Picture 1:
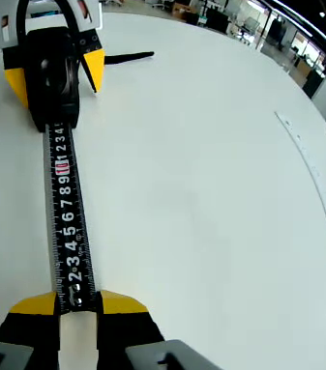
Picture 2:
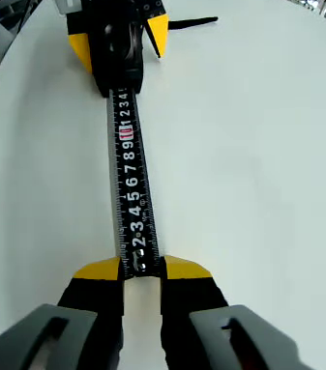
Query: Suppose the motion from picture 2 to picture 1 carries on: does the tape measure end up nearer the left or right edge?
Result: left
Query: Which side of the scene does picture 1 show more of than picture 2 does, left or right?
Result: right
